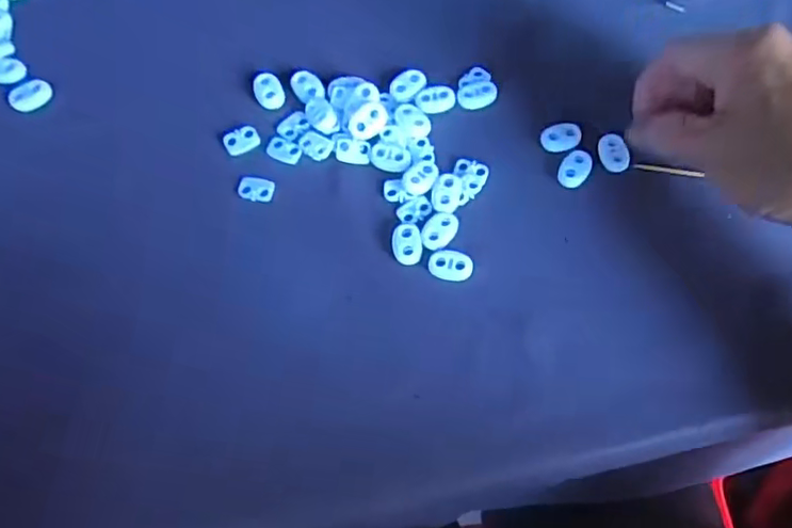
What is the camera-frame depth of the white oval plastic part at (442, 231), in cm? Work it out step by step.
Opposite edges: (421, 231), (457, 231)
Actual span parallel to the image plane ≈ 1.9 cm
Span in pixels = 457 - 421 = 36 px
Focal length ≈ 620 px
Depth = focal length × actual span / span in pixels = 620 × 1.9 / 36 = 32.7 cm
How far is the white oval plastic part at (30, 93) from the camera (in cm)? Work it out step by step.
Opposite edges: (10, 106), (52, 86)
Actual span parallel to the image plane ≈ 2.6 cm
Span in pixels = √((52 - 10)² + (106 - 86)²) = 47 px
Depth = focal length × actual span / span in pixels = 620 × 2.6 / 47 = 34.3 cm
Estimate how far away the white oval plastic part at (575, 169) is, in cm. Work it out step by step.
Opposite edges: (575, 150), (575, 188)
Actual span parallel to the image plane ≈ 2.1 cm
Span in pixels = 188 - 150 = 38 px
Depth = focal length × actual span / span in pixels = 620 × 2.1 / 38 = 34.3 cm
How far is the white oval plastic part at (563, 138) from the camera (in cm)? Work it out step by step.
Opposite edges: (540, 138), (581, 138)
Actual span parallel to the image plane ≈ 2.3 cm
Span in pixels = 581 - 540 = 41 px
Depth = focal length × actual span / span in pixels = 620 × 2.3 / 41 = 34.8 cm
